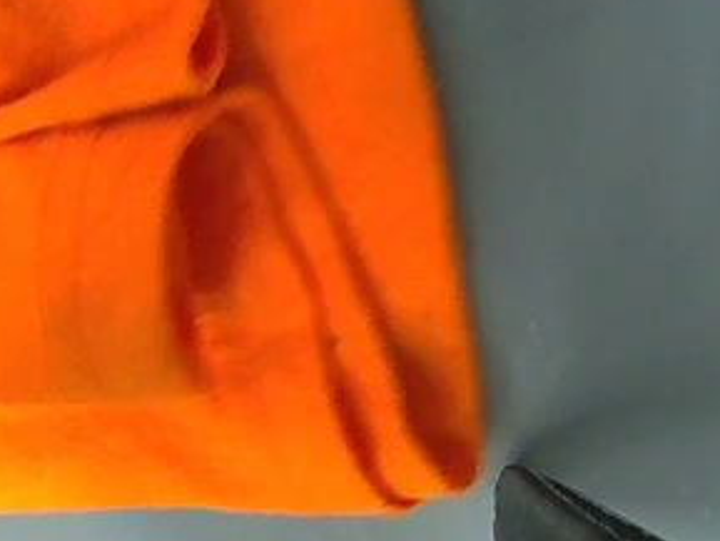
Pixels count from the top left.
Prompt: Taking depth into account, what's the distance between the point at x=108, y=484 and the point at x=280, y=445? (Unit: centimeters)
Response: Approx. 3.7 cm.

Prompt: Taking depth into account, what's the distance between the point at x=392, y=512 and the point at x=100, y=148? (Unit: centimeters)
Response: Approx. 7.4 cm.

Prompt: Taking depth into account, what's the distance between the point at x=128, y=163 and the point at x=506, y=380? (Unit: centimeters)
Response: Approx. 6.4 cm.

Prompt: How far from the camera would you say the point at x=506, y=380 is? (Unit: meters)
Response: Approx. 0.146 m.

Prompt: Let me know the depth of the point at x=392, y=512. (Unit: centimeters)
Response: Approx. 15.8 cm.

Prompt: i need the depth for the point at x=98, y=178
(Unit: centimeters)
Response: Approx. 14.2 cm.

